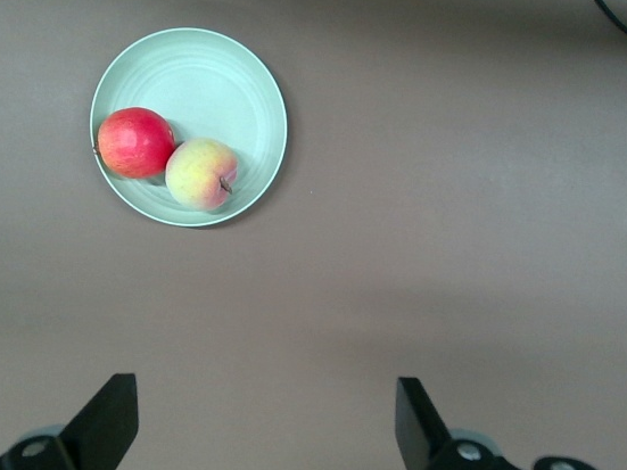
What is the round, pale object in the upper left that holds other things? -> A plate
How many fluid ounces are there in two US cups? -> There are 16 US fluid ounces in two US cups.
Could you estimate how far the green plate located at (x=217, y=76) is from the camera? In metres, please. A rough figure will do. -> 0.52 m.
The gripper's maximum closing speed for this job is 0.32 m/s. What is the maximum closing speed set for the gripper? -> The maximum closing speed is 0.32 m/s.
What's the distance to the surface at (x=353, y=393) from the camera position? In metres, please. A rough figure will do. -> 0.57 m.
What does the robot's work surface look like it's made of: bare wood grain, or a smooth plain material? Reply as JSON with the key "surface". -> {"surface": "smooth plain material"}
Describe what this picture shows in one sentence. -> Two pieces of fruit, one red and one yellowish-pink, sit on a pale green plate on a plain grey-brown surface, with two black gripper fingers at the bottom edge.
